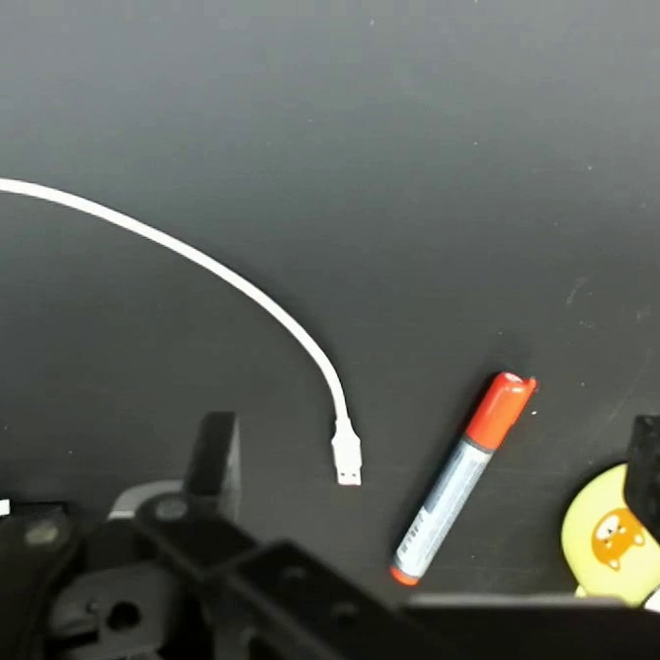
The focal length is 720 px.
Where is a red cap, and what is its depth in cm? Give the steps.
Position in the image: (511, 391)
Endpoints: (480, 446), (518, 377)
Span in pixels = √((518 - 480)² + (446 - 377)²) = 79 px
True span ≈ 4.0 cm
Depth = focal length · true span / span in pixels = 720 · 4.0 / 79 = 36.5 cm
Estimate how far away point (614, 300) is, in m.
0.357
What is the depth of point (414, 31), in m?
0.298
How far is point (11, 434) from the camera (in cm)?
35.8
